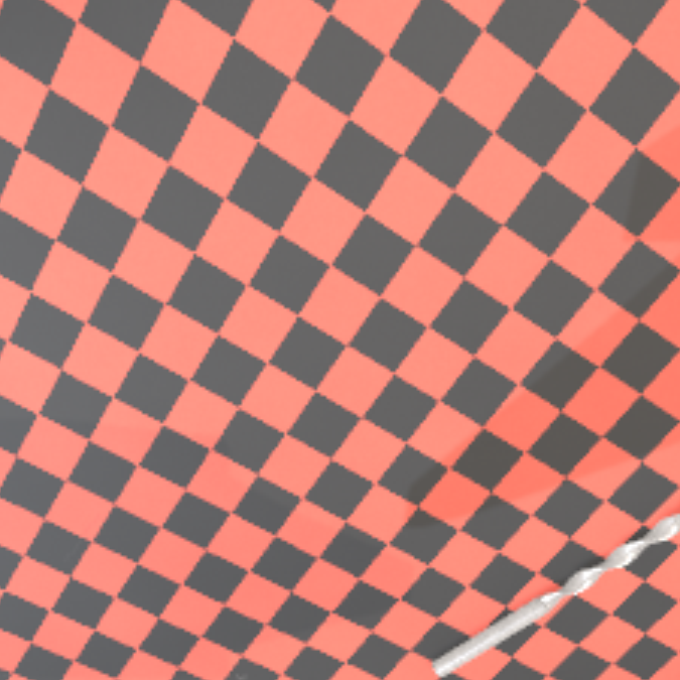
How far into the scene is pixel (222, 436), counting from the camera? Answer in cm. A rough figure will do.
15 cm

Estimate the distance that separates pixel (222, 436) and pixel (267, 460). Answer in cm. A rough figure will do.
1 cm

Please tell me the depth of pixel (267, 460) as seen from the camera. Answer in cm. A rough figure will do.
15 cm

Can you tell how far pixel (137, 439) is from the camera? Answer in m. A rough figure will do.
0.15 m

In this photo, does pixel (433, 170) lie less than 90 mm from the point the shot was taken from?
nope

